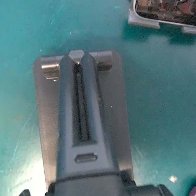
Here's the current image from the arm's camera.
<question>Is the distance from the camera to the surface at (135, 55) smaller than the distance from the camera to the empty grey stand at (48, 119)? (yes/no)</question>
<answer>no</answer>
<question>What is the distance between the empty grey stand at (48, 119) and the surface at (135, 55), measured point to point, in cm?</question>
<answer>About 9.0cm apart.</answer>
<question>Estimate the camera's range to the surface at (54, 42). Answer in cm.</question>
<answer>Depth: 14.7cm.</answer>
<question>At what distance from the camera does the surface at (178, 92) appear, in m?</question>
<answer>The depth is 0.152m.</answer>
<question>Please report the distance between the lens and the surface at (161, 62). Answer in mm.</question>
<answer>About 152mm.</answer>
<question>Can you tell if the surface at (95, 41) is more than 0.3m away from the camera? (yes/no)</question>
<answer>no</answer>
